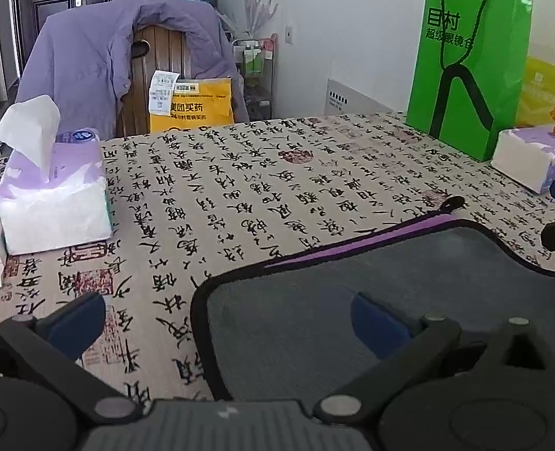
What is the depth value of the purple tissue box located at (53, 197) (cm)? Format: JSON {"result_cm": 27.9}
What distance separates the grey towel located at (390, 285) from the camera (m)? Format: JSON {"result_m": 0.297}
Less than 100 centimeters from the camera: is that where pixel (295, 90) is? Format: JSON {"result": false}
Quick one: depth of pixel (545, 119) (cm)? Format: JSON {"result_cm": 62.5}
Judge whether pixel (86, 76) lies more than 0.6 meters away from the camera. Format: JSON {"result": true}
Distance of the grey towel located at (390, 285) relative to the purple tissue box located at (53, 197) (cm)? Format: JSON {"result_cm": 28.3}
